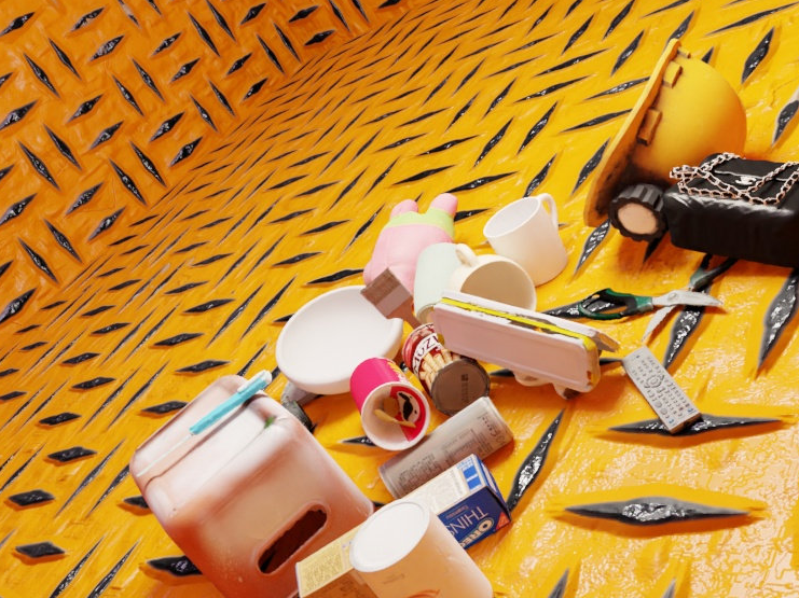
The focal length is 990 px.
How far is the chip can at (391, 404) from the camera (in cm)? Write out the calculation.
Edge pixels: (387, 358), (388, 450)
True size parallel to the image plane ≈ 10.2 cm
Size in the image = √((388 − 387)² + (450 − 358)²) = 92 px
Depth = focal length × true size ÷ size in the image = 990 × 10.2 ÷ 92 = 109.8 cm
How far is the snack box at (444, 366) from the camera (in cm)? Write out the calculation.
Edge pixels: (415, 328), (471, 404)
True size parallel to the image plane ≈ 10.8 cm
Size in the image = √((471 − 415)² + (404 − 328)²) = 94 px
Depth = focal length × true size ÷ size in the image = 990 × 10.8 ÷ 94 = 113.7 cm
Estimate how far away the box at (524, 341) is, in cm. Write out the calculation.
Edge pixels: (431, 318), (599, 365)
True size parallel to the image plane ≈ 18.1 cm
Size in the image = √((599 − 431)² + (365 − 318)²) = 174 px
Depth = focal length × true size ÷ size in the image = 990 × 18.1 ÷ 174 = 103.0 cm
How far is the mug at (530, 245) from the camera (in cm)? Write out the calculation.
Edge pixels: (511, 202), (550, 280)
True size parallel to the image plane ≈ 11.1 cm
Size in the image = √((550 − 511)² + (280 − 202)²) = 87 px
Depth = focal length × true size ÷ size in the image = 990 × 11.1 ÷ 87 = 126.3 cm
